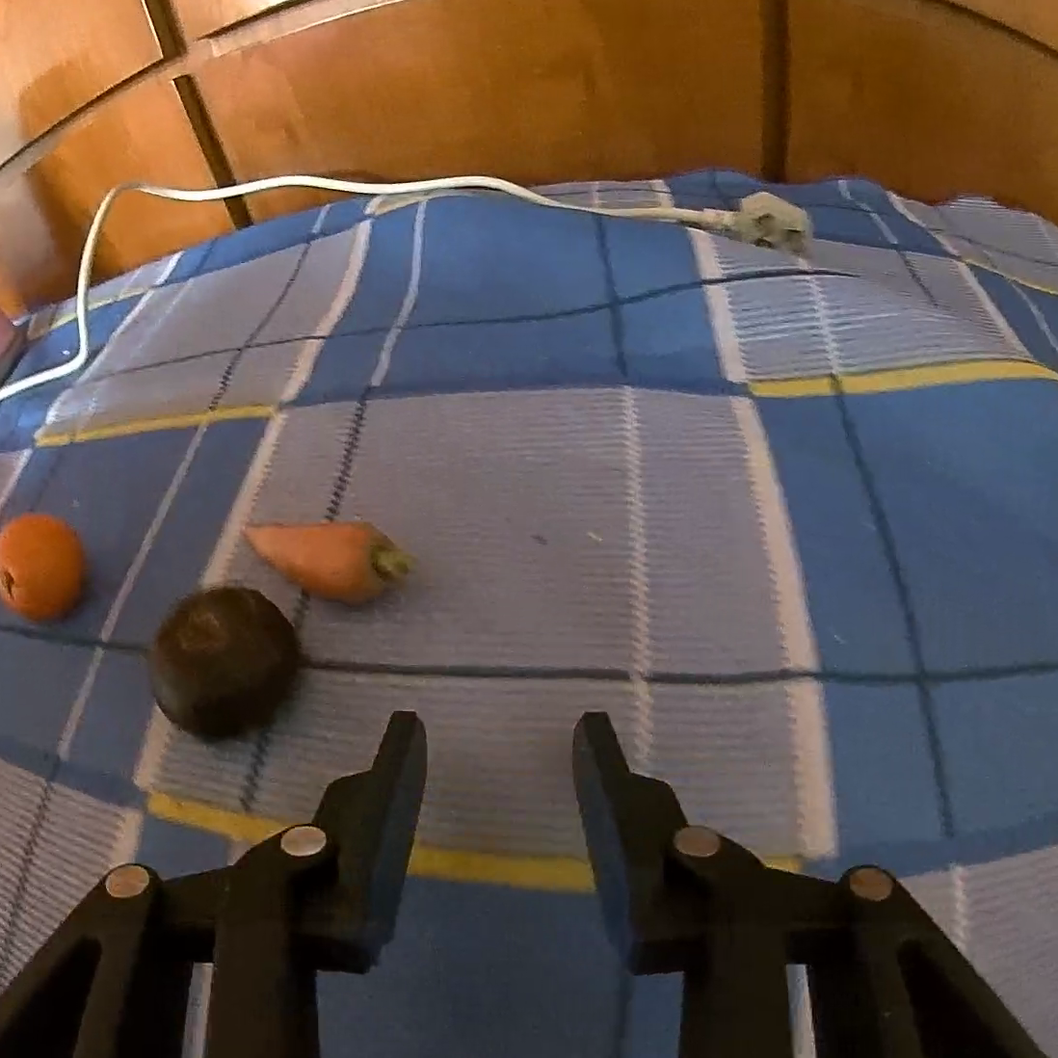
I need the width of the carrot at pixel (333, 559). The breadth of the carrot at pixel (333, 559) is about 2.2 cm.
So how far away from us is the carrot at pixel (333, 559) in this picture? Looking through the camera, the carrot at pixel (333, 559) is about 15.4 cm away.
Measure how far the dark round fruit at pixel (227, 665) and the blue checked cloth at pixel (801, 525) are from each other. The distance from the dark round fruit at pixel (227, 665) to the blue checked cloth at pixel (801, 525) is 16.0 cm.
